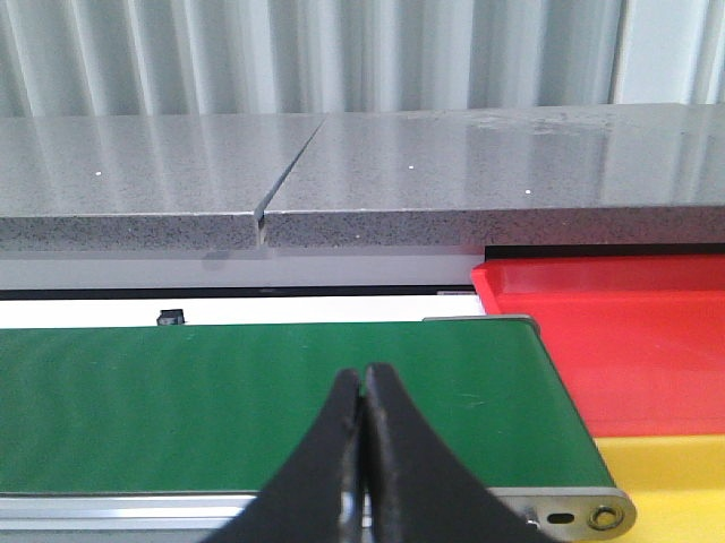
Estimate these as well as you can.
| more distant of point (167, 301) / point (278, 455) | point (167, 301) |
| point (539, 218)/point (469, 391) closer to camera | point (469, 391) |
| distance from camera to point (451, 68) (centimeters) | 96.6 |
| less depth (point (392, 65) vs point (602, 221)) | point (602, 221) |
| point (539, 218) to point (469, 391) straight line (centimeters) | 24.7 |
